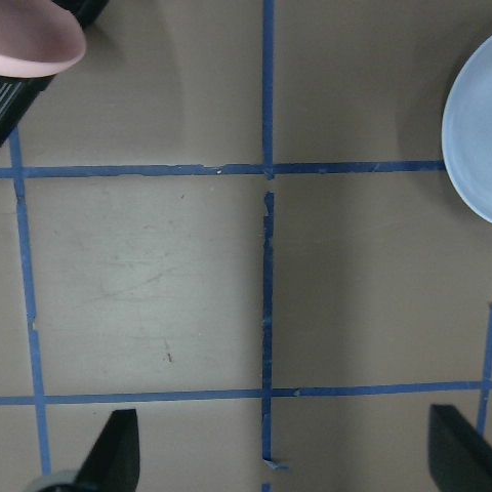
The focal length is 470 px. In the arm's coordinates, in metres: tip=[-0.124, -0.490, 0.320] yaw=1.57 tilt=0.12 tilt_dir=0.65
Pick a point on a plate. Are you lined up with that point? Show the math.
Plate: at (487, 117)
Where the gripper would land: (231, 240)
Error right in the picture ≈ 0.255 m
Error up in the picture ≈ 0.121 m
Picture right, in the arm's axes = (cos(yaw), sin(yaw)) = (cos(1.57), sin(1.57)) = (0.001, 1.000)
Picture up, in the arm's axes = (-sin(yaw), cos(yaw)) = (-1.000, 0.001)
Move = error right * picture right + error up * picture up = 0.255 * (0.001, 1.000) + 0.121 * (-1.000, 0.001) = (-0.121, 0.255) m
Target = tip + move = (-0.124, -0.490) + (-0.121, 0.255) = (-0.245, -0.235) m
Distance to move = sqrt((-0.121)^2 + 0.255^2) = 0.282 m
Lined up (within 0.02 m)? 0.282 >= 0.02, so no
